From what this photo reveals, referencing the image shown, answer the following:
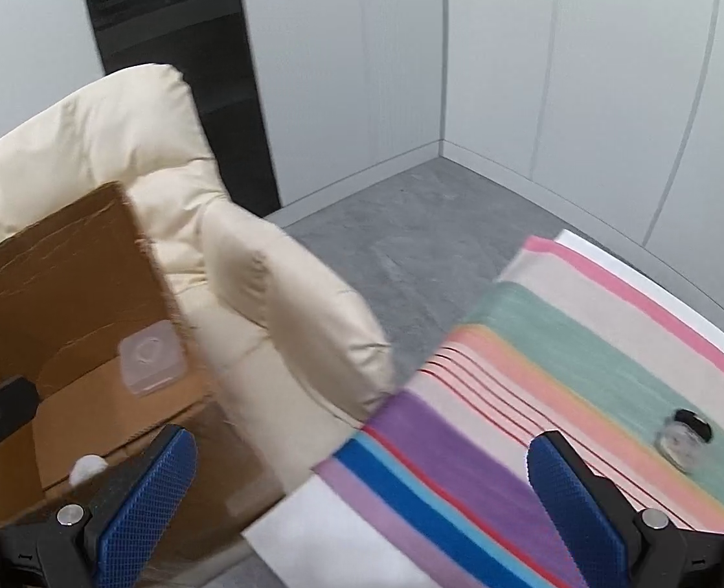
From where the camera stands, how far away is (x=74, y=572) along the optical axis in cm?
4.3

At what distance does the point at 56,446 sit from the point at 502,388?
0.508 metres

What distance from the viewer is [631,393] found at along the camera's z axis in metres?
0.331

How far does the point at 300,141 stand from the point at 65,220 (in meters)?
0.921

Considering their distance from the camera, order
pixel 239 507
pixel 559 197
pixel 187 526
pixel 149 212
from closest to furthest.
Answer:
pixel 187 526
pixel 239 507
pixel 149 212
pixel 559 197

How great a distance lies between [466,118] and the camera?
1.376 metres

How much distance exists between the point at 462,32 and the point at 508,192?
620 mm

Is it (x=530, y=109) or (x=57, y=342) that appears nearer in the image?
(x=57, y=342)

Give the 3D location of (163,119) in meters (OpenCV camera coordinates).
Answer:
(-0.264, -0.238, 0.452)

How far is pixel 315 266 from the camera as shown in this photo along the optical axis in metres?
0.371

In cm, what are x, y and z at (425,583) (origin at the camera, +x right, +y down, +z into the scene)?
(4.8, 21.5, 23.8)

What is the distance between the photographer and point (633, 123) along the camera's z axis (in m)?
0.867

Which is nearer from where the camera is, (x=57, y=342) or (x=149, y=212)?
(x=57, y=342)

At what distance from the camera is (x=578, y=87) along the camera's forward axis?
37.50 inches

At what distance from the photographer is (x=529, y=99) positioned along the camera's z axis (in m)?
1.118

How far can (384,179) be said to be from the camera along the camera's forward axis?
1467 millimetres

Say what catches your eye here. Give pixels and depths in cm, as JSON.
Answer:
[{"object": "striped desk", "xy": [552, 362], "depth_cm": 36.5}]

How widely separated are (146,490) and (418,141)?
61.19 inches
